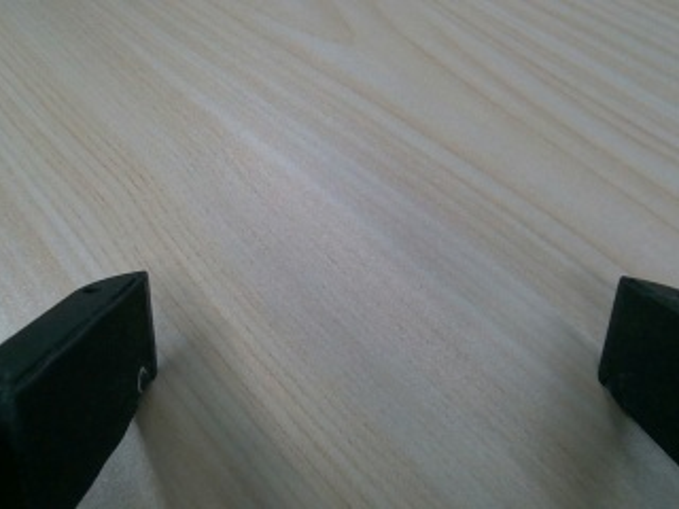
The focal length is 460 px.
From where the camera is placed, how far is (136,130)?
12.7 cm

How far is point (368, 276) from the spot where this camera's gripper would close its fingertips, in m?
0.005

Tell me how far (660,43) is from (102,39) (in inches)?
6.90

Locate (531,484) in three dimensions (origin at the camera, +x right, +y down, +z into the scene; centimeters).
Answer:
(3.6, 4.4, 8.8)

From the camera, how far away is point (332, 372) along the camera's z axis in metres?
0.097

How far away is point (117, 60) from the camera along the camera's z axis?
139 millimetres

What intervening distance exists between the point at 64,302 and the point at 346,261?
0.196 feet

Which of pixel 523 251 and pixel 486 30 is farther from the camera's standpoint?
pixel 486 30

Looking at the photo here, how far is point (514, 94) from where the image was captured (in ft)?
0.441

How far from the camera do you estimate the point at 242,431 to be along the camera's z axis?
0.091 meters

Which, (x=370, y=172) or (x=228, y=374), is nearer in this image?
(x=228, y=374)

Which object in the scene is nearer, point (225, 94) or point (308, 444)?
point (308, 444)

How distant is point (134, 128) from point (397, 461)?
108 mm

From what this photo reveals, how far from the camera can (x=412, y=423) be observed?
0.093 metres

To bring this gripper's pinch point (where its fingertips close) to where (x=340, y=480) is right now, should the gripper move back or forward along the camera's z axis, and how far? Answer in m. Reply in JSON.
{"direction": "back", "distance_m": 0.025}

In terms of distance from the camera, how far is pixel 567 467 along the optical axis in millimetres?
89

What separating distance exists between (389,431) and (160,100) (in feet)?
0.355

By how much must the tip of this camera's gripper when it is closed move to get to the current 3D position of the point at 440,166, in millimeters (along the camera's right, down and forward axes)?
(20, -30, 10)

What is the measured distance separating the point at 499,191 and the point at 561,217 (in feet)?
0.053

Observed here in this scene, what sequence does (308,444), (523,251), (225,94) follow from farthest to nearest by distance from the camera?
(225,94) → (523,251) → (308,444)

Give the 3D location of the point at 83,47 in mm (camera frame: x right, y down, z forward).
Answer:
(-80, -65, 142)

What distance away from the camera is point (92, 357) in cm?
6.1

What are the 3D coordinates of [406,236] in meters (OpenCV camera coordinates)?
(0.016, -0.004, 0.112)

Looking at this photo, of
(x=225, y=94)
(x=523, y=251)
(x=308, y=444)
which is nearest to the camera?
(x=308, y=444)

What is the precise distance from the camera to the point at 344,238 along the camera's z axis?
0.366 ft

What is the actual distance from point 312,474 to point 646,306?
0.215ft

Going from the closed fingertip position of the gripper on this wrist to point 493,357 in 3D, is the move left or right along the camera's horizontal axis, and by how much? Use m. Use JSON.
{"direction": "right", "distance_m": 0.026}
